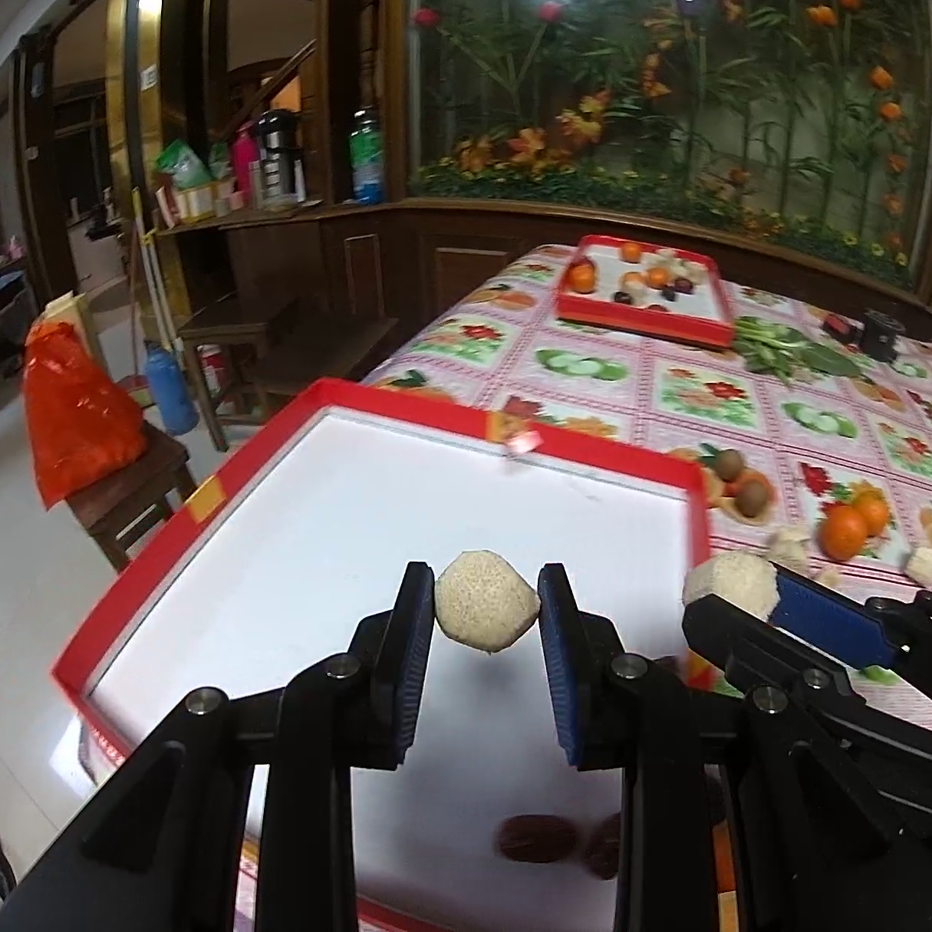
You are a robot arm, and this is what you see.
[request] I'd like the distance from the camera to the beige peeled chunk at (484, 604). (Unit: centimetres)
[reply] About 11.3 cm.
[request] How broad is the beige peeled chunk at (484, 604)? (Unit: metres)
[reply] About 0.026 m.
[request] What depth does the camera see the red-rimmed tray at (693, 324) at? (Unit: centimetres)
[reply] About 45.2 cm.
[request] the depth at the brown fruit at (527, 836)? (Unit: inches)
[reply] About 5.0 in.
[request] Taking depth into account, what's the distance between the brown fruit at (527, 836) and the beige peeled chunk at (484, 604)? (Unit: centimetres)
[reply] About 9.9 cm.
